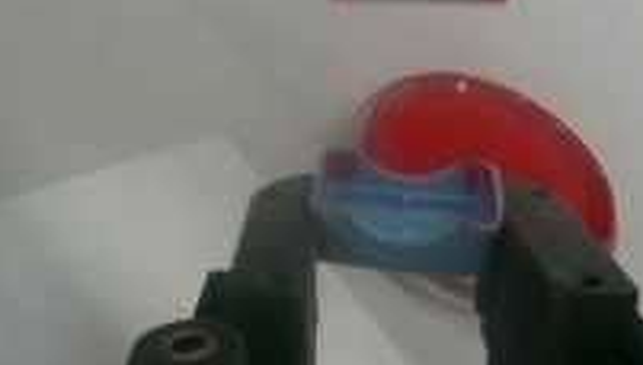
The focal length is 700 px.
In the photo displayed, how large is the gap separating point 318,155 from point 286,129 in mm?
12

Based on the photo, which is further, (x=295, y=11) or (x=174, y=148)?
(x=295, y=11)

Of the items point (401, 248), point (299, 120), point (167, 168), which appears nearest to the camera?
point (401, 248)

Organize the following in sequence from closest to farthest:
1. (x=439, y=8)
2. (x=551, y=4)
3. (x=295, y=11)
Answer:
1. (x=295, y=11)
2. (x=439, y=8)
3. (x=551, y=4)

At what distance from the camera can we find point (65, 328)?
14.2 centimetres

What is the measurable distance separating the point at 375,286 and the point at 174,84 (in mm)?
80

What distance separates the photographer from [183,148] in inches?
7.20

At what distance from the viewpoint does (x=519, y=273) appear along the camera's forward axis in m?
0.081

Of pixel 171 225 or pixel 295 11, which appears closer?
pixel 171 225

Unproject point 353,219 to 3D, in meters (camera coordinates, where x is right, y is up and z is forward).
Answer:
(0.004, -0.004, 0.082)

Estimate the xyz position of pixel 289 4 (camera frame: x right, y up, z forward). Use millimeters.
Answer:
(-11, 61, 239)

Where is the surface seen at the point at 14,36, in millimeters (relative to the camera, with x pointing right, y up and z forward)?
(-84, 40, 192)

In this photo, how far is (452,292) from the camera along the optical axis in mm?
174

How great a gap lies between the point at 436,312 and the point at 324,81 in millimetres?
83

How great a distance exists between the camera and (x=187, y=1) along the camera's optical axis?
0.224m

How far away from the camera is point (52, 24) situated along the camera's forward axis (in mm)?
200

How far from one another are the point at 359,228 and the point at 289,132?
0.392ft

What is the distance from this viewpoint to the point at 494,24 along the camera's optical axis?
0.887ft

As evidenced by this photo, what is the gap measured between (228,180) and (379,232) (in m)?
0.103

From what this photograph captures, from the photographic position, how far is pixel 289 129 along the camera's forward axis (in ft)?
0.654

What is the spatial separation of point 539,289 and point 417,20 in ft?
0.640

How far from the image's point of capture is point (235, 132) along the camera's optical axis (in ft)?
0.631
